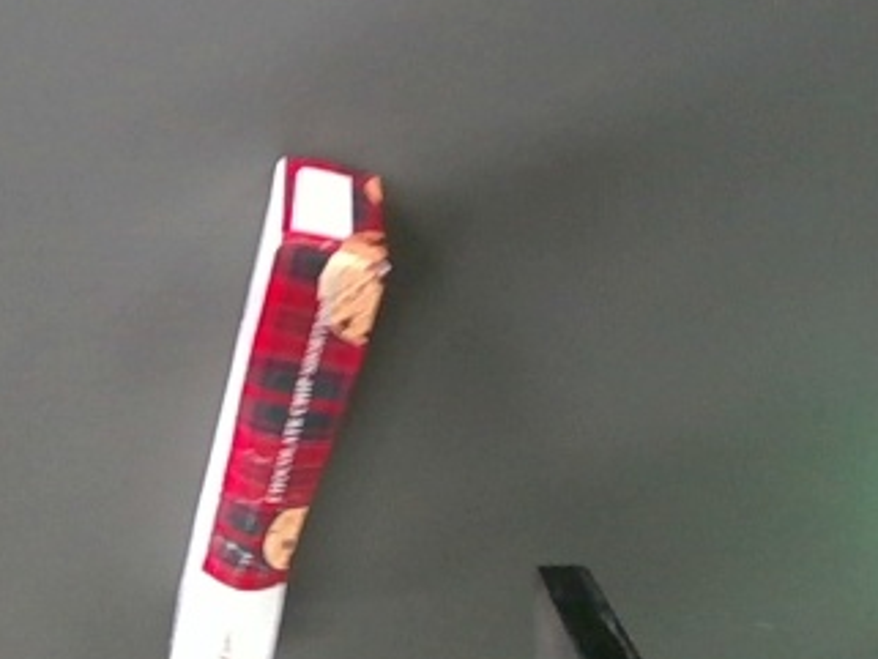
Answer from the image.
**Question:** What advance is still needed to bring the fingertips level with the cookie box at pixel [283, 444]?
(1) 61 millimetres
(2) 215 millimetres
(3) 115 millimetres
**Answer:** (2) 215 millimetres

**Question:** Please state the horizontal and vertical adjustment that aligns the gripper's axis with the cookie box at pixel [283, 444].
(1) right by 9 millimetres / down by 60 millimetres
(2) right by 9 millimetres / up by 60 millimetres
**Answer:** (1) right by 9 millimetres / down by 60 millimetres

